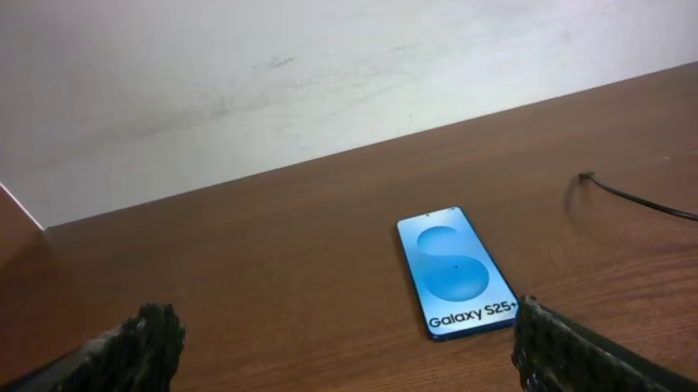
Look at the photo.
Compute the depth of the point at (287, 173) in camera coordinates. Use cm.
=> By my estimate, the point at (287, 173) is 60.6 centimeters from the camera.
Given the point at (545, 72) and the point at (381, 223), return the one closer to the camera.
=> Looking at the point at (545, 72) and the point at (381, 223), the camera sits closer to the point at (381, 223).
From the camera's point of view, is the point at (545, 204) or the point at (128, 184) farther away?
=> Comparing how far the point at (128, 184) and the point at (545, 204) are from the camera, the farther is the point at (128, 184).
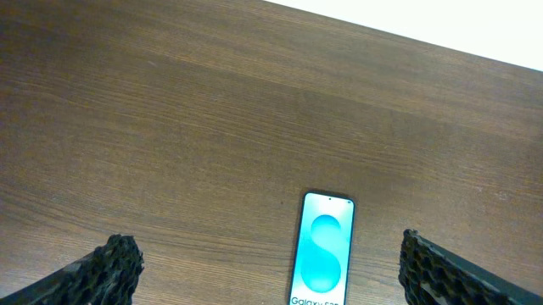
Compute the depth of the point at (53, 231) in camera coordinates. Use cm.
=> By my estimate, the point at (53, 231) is 35.0 centimeters from the camera.
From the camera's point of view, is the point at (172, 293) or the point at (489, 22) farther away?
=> Comparing how far the point at (489, 22) and the point at (172, 293) are from the camera, the farther is the point at (489, 22).
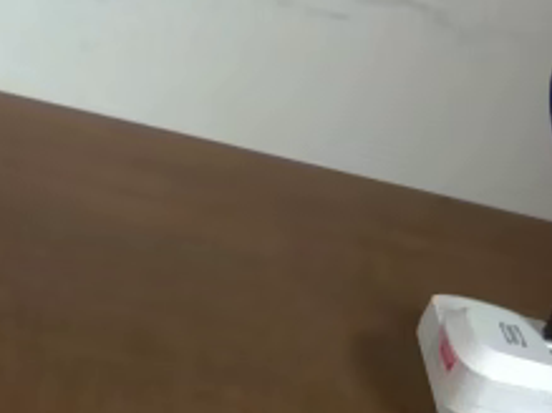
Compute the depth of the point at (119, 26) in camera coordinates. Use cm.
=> By my estimate, the point at (119, 26) is 59.0 centimeters from the camera.
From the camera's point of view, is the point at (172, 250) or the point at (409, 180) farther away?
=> Comparing how far the point at (409, 180) and the point at (172, 250) are from the camera, the farther is the point at (409, 180).
